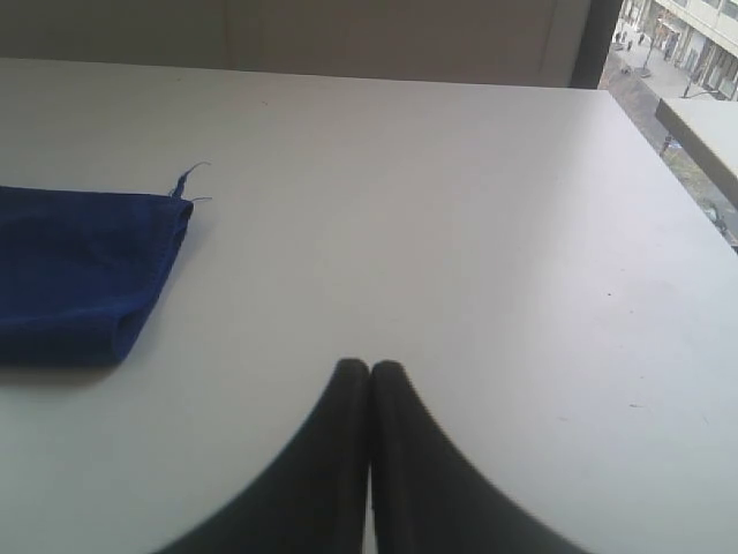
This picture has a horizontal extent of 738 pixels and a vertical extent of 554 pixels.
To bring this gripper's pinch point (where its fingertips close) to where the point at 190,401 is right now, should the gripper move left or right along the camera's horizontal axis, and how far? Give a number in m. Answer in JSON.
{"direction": "left", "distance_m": 0.094}

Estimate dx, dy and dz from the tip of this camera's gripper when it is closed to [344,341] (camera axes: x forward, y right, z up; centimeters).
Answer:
(22.5, -1.4, -2.2)

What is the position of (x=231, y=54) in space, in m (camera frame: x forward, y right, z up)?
(0.911, -0.217, 0.314)

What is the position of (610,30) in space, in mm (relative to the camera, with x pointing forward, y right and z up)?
(925, 392, 357)

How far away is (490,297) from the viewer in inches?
15.01

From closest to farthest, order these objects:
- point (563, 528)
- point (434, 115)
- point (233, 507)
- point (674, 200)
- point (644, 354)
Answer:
point (233, 507)
point (563, 528)
point (644, 354)
point (674, 200)
point (434, 115)

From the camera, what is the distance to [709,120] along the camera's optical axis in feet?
2.15

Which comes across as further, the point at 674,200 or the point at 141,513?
the point at 674,200

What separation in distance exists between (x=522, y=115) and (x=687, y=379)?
373 mm

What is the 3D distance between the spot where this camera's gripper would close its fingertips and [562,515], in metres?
0.19

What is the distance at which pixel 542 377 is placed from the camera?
0.33m

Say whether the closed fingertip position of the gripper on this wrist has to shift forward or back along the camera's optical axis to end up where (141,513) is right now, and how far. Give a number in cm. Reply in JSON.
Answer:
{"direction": "forward", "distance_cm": 13.7}

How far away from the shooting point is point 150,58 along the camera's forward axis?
0.91 metres

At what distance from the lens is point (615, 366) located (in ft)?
1.10

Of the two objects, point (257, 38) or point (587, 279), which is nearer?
point (587, 279)

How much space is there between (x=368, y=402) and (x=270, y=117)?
547 millimetres

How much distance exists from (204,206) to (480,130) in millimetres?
295

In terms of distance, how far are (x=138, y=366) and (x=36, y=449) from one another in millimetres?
63

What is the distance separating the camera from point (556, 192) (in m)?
0.50

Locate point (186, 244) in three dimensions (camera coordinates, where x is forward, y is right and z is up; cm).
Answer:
(41.9, -13.3, 0.6)

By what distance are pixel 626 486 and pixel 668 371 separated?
8.9cm

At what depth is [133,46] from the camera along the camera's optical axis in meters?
0.90

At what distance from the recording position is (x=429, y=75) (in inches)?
37.47

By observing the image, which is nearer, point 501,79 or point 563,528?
point 563,528

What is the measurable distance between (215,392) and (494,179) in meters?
0.32

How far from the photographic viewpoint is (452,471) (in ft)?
0.25

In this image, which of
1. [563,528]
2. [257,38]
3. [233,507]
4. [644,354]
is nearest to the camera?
[233,507]
